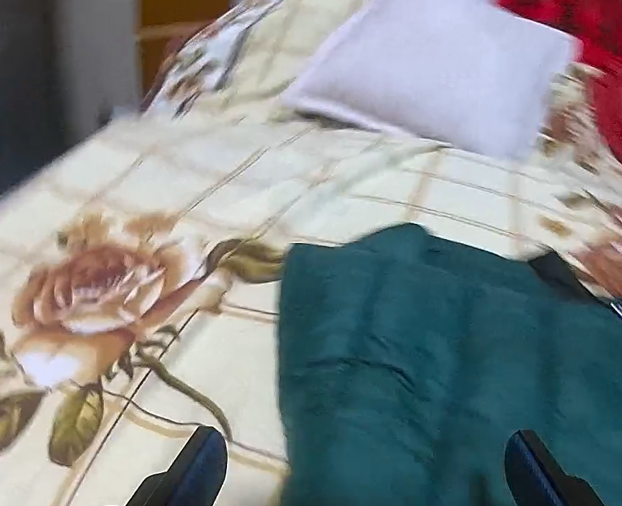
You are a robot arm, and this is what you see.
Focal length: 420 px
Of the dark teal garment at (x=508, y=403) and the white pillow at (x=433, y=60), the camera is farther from the white pillow.
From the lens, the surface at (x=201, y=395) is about 22.0 cm away.
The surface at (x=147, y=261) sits 32.8 cm from the camera.
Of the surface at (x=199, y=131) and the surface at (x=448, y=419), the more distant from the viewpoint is the surface at (x=199, y=131).
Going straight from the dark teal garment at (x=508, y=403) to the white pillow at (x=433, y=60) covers 57.9 cm.
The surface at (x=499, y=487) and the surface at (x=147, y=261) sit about 29.5 cm from each other.
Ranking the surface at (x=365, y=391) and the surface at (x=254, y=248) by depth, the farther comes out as the surface at (x=254, y=248).
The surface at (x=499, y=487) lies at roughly 14.2 cm from the camera.
